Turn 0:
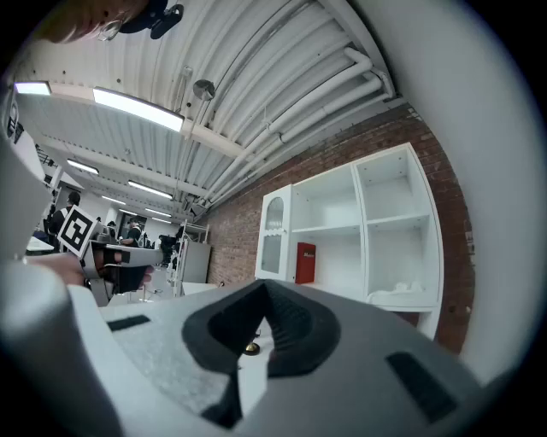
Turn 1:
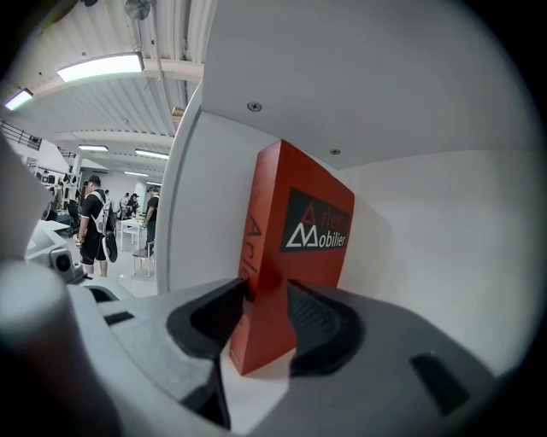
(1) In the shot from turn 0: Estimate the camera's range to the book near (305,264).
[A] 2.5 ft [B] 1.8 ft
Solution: [A]
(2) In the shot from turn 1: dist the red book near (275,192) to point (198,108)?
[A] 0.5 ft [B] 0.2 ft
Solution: [A]
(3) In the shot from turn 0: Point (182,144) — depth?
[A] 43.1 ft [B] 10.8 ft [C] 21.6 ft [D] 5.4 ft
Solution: [D]
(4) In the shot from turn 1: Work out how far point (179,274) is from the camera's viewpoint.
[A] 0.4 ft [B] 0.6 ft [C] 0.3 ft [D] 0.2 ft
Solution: [A]
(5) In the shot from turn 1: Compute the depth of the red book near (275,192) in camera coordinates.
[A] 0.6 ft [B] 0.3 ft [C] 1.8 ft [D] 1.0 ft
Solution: [B]
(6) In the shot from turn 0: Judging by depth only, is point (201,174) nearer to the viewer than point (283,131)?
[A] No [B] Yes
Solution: [A]
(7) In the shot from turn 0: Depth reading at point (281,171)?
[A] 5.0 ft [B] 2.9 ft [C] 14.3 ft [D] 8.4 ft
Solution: [A]
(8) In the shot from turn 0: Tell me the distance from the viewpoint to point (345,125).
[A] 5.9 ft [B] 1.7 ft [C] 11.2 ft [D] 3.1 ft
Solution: [D]
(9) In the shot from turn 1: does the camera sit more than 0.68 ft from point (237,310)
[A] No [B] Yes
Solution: [A]
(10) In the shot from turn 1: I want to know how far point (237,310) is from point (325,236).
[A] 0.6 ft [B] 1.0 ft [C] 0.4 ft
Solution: [C]
